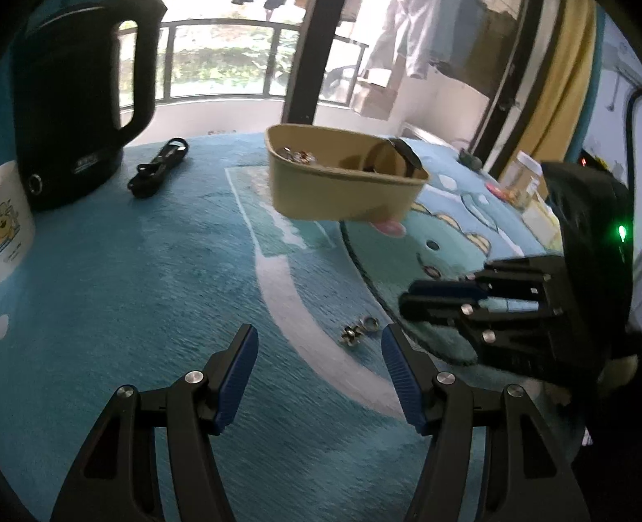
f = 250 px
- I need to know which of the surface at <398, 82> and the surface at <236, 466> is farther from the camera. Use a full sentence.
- Between the surface at <398, 82> and the surface at <236, 466>, the greater distance from the camera belongs to the surface at <398, 82>.
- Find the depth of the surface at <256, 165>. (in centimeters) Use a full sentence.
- The estimated depth of the surface at <256, 165> from the camera is 27.9 cm.
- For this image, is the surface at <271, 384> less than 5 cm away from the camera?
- No.
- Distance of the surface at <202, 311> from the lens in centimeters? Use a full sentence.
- The camera depth at the surface at <202, 311> is 13.6 cm.
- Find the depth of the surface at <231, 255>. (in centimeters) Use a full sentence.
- The camera depth at the surface at <231, 255> is 17.3 cm.
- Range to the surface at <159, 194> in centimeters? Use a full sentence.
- Relative to the camera, the surface at <159, 194> sits at a depth of 20.4 cm.
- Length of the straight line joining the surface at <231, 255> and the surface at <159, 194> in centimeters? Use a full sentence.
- distance from the surface at <231, 255> to the surface at <159, 194> is roughly 11.5 cm
